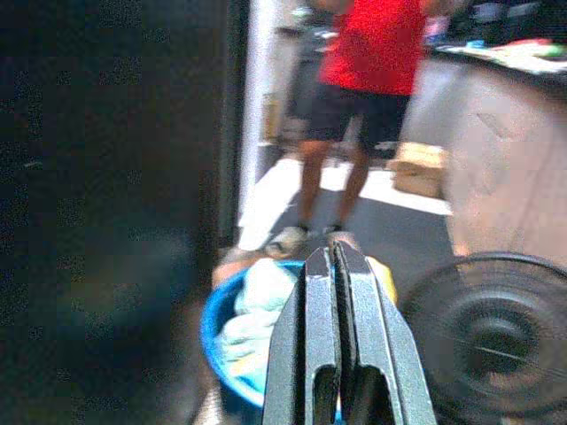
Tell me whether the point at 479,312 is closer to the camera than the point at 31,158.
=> No.
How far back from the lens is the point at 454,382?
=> About 63.3 cm from the camera.
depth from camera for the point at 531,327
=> Its depth is about 58.1 cm.
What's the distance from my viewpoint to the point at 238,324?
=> I'd say 55.0 cm.
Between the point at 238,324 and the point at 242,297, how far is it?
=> roughly 8.5 cm
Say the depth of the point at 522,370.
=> The point at 522,370 sits about 59.3 cm away.
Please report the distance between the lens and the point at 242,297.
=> Maybe 63.2 cm.
